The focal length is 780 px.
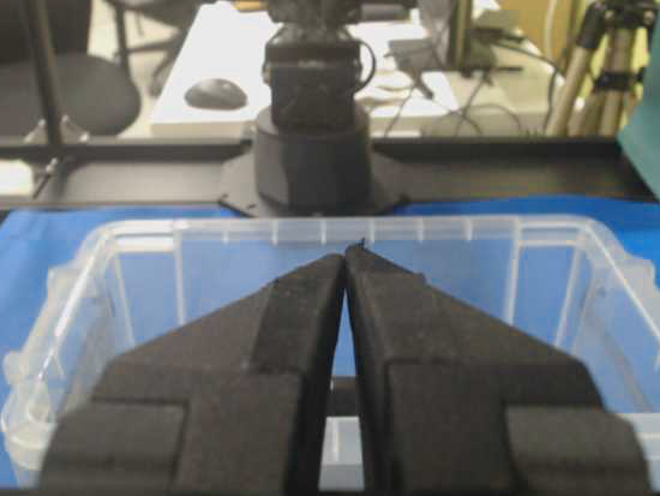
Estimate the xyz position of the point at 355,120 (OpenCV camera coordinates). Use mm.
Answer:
(27, -133, 818)

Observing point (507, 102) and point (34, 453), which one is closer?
point (34, 453)

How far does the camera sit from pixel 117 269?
0.495m

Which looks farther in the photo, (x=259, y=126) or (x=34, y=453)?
(x=259, y=126)

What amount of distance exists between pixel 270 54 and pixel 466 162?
0.950 ft

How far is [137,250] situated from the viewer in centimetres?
50.1

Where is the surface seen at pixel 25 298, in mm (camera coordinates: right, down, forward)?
(-269, 45, 685)

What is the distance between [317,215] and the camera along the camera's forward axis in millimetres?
808

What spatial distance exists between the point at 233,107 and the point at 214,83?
0.277 ft

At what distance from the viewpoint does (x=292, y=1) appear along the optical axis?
0.718 m

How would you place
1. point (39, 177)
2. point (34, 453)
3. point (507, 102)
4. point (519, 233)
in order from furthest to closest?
point (507, 102) → point (39, 177) → point (519, 233) → point (34, 453)

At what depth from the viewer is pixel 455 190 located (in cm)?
87.5

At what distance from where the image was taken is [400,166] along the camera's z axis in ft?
2.960

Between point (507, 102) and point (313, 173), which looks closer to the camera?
point (313, 173)

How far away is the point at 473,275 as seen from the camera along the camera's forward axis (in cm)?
51.0

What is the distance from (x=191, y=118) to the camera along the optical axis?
1.167m

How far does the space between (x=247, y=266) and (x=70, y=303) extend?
12.7cm

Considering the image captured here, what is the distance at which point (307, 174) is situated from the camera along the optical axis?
0.805m

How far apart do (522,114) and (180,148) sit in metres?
0.507

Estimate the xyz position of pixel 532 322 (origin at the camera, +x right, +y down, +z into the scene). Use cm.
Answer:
(13.3, 4.9, 51.7)

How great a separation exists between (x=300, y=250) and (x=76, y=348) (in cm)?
15.7

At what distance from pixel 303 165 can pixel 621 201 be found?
34.8 centimetres

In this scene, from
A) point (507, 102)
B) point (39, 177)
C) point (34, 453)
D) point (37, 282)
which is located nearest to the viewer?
point (34, 453)
